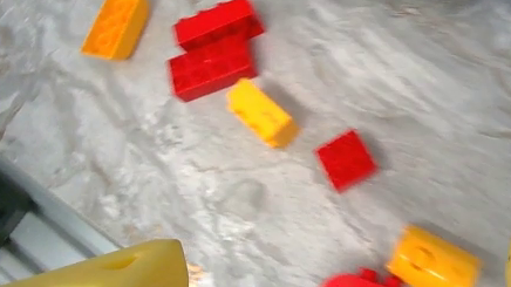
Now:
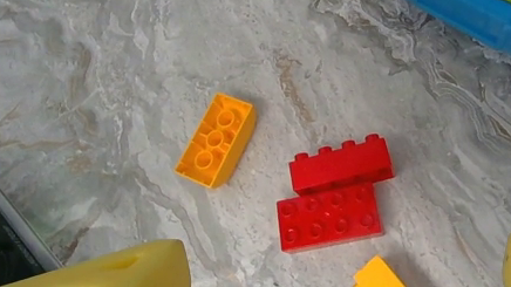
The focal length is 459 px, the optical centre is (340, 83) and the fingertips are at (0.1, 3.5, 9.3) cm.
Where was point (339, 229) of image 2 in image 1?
[218, 70]
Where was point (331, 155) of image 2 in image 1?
[206, 14]
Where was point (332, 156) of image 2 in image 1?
[207, 15]
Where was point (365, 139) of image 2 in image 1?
out of view
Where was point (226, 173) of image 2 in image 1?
[126, 49]
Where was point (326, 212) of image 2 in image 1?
[207, 59]
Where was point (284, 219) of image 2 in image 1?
[174, 71]
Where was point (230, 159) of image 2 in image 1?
[127, 37]
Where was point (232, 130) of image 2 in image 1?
[126, 14]
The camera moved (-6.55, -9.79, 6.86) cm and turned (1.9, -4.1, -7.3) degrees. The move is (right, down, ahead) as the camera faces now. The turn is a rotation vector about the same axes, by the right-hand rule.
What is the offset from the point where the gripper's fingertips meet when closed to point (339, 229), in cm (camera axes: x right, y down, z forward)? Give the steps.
Same point in image 1: (218, 70)
Lens distortion: small
With the camera's turn undone = (218, 70) rotated by (-1.9, 4.1, 7.3) degrees = (254, 72)
Parallax in y = 72 − 229 = -157 px
Pixels from centre = 72 − 83 = -11 px
Depth = (focal length × move down − pixels from centre × move ahead) / parallax = (459 × (-9.79) − (-11) × 6.86) / (-157) = (-4493.61 − (-75.46)) / (-157) = -4418.15 / (-157) = 28.1 cm
Right of the camera = (x − centre x) × depth / focal length = (339 − 340) × 28.1 / 459 = -0.1 cm
Down from the camera = (y − centre y) × depth / focal length = (229 − 83) × 28.1 / 459 = 8.9 cm
Offset = (right, down, depth) − fingertips = (-0.1, 8.9, 28.1) − (0.1, 3.5, 9.3) = (-0.2, 5.4, 18.8) cm
Would the fingertips close on that exact spot? no
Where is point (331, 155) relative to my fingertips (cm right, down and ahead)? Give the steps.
Same point in image 1: (206, 14)
Lens distortion: small
With the camera's turn undone = (206, 14) rotated by (-1.9, 4.1, 7.3) degrees = (250, 17)
Parallax in y = 17 − 155 = -138 px
Pixels from centre = 17 − 83 = -66 px
Depth = (focal length × move down − pixels from centre × move ahead) / parallax = (459 × (-9.79) − (-66) × 6.86) / (-138) = (-4493.61 − (-452.76)) / (-138) = -4040.85 / (-138) = 29.3 cm
Right of the camera = (x − centre x) × depth / focal length = (331 − 340) × 29.3 / 459 = -0.6 cm
Down from the camera = (y − centre y) × depth / focal length = (155 − 83) × 29.3 / 459 = 4.6 cm
Offset = (right, down, depth) − fingertips = (-0.6, 4.6, 29.3) − (0.1, 3.5, 9.3) = (-0.7, 1.1, 20.0) cm
Would the fingertips close on that exact spot? no
